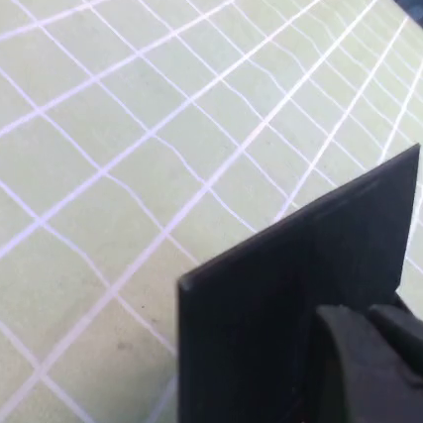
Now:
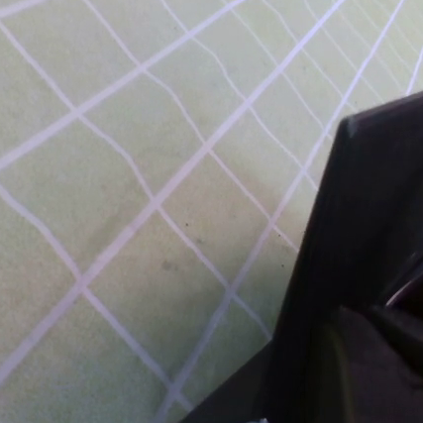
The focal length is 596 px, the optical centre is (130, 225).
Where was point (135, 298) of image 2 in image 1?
[89, 379]
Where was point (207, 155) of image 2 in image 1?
[165, 240]
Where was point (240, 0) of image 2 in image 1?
[203, 91]
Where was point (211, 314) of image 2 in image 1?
[164, 386]
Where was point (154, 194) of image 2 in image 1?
[110, 284]
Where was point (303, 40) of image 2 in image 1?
[269, 116]
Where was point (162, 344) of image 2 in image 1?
[115, 417]
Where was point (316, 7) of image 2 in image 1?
[285, 81]
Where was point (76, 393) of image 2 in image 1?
out of view
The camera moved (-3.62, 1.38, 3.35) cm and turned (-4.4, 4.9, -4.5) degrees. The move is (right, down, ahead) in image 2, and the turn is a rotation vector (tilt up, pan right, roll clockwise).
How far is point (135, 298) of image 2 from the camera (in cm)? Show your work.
Match in image 1: (89, 379)
Lens distortion: small
Without the rotation = (89, 379) rotated by (4.4, -4.9, 4.5) degrees = (28, 327)
Shift in x = 28 - 135 = -107 px
Pixels from centre = 28 - 130 = -102 px
Depth = (focal length × move right - pixels from centre × move ahead) / shift = (596 × (-3.62) - (-102) × 3.35) / (-107) = (-2157.52 - (-341.7)) / (-107) = -1815.82 / (-107) = 17.0 cm
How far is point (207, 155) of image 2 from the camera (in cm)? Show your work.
Match in image 1: (165, 240)
Lens distortion: small
Without the rotation = (165, 240) rotated by (4.4, -4.9, 4.5) degrees = (115, 195)
Shift in x = 115 - 207 = -92 px
Pixels from centre = 115 - 130 = -15 px
Depth = (focal length × move right - pixels from centre × move ahead) / shift = (596 × (-3.62) - (-15) × 3.35) / (-92) = (-2157.52 - (-50.25)) / (-92) = -2107.27 / (-92) = 22.9 cm
